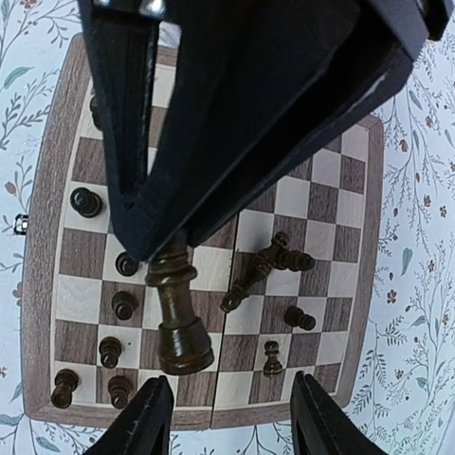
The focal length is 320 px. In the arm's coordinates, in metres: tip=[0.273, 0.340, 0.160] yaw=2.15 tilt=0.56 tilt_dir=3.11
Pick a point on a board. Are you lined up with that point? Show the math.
Board: at (325, 204)
Where the gripper would land: (165, 306)
Error right in the image ≈ 0.131 m
Error up in the image ≈ 0.069 m
Image right, in the arm's axes = (cos(yaw), sin(yaw)) = (cos(2.15), sin(2.15)) = (-0.547, 0.837)
Image up, in the arm's axes = (-sin(yaw), cos(yaw)) = (-0.837, -0.547)
Move = error right * image right + error up * image up = 0.131 * (-0.547, 0.837) + 0.069 * (-0.837, -0.547) = (-0.129, 0.072) m
New position = tip + move = (0.273, 0.340) + (-0.129, 0.072) = (0.144, 0.412) m
Distance to move = sqrt((-0.129)^2 + 0.072^2) = 0.148 m
Lined up (within 0.02 m)? 0.148 >= 0.02, so no
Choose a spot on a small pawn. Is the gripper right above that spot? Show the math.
Small pawn: at (273, 367)
Where the gripper would land: (165, 306)
Error right in the image ≈ 0.075 m
Error up in the image ≈ -0.053 m
Image right, in the arm's axes = (cos(yaw), sin(yaw)) = (cos(2.15), sin(2.15)) = (-0.547, 0.837)
Image up, in the arm's axes = (-sin(yaw), cos(yaw)) = (-0.837, -0.547)
Move = error right * image right + error up * image up = 0.075 * (-0.547, 0.837) + (-0.053) * (-0.837, -0.547) = (0.003, 0.092) m
New position = tip + move = (0.273, 0.340) + (0.003, 0.092) = (0.276, 0.432) m
Distance to move = sqrt(0.003^2 + 0.092^2) = 0.092 m
Lined up (within 0.02 m)? 0.092 >= 0.02, so no
